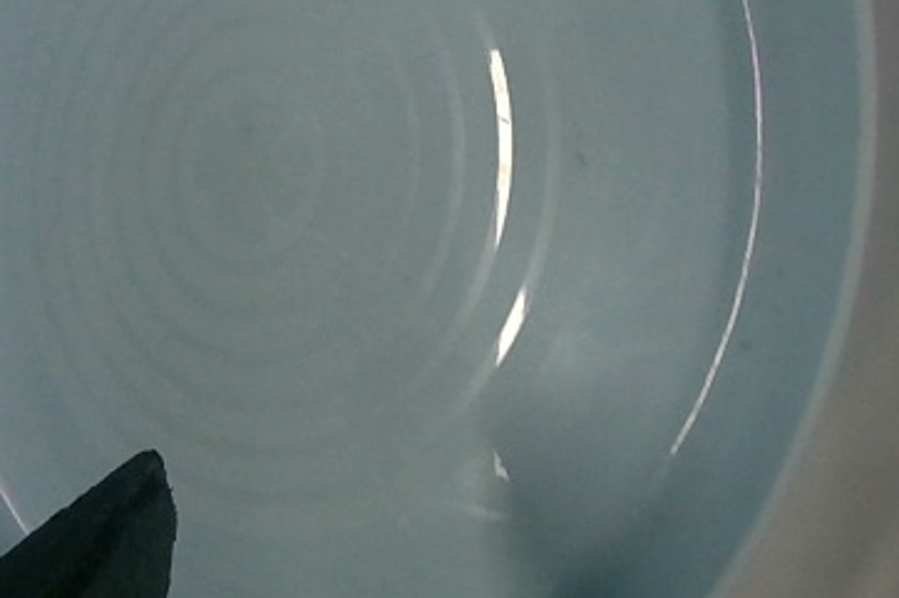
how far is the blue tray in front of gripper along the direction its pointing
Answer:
0.053 m
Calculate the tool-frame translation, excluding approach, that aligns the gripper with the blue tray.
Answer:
left: 0.032 m; up: 0.003 m
